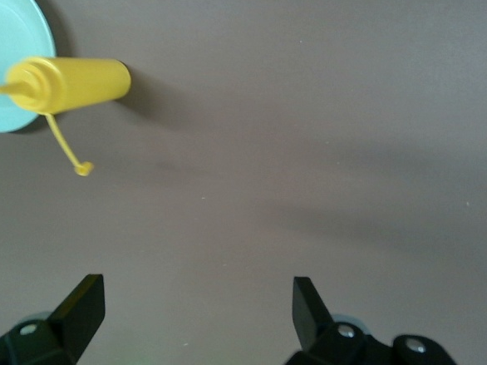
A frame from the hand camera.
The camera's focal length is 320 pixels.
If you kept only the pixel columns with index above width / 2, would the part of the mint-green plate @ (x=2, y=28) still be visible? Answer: No.
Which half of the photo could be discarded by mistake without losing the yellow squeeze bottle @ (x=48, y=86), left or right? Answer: Right.
